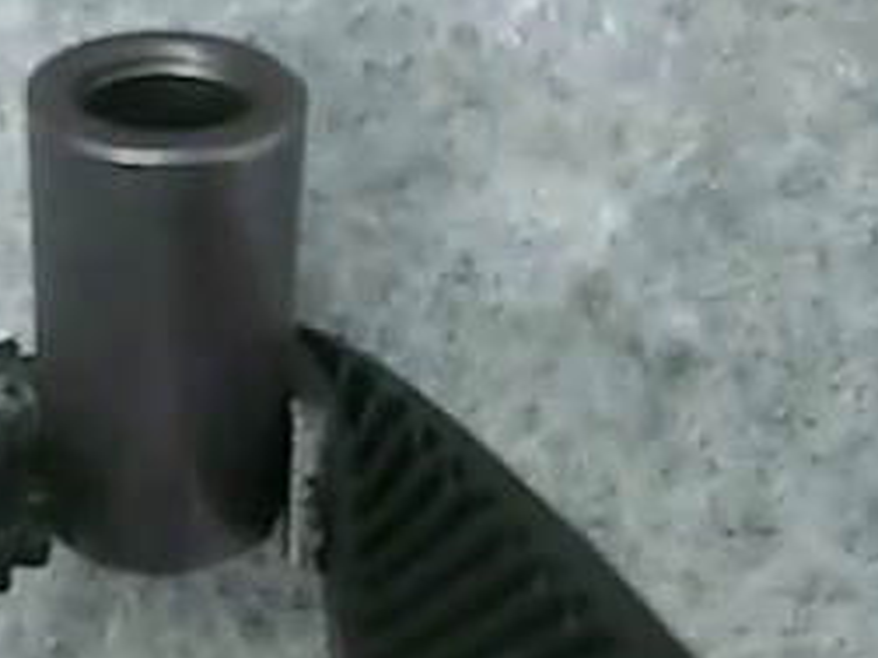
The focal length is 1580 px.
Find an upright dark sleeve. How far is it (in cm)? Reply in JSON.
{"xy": [166, 274], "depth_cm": 10.8}
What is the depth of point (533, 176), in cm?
14.0
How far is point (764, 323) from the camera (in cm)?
14.5
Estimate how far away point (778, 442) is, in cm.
14.7
